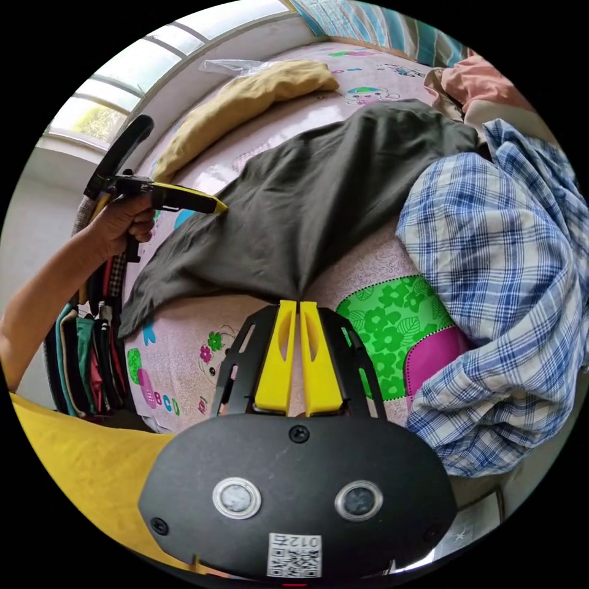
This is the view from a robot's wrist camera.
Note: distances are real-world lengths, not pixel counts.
[INFO] straight-line distance the point at (384, 380) to the point at (414, 348): 53 mm.
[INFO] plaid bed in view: False.
[INFO] depth to the bed at (184, 343): 340 mm.
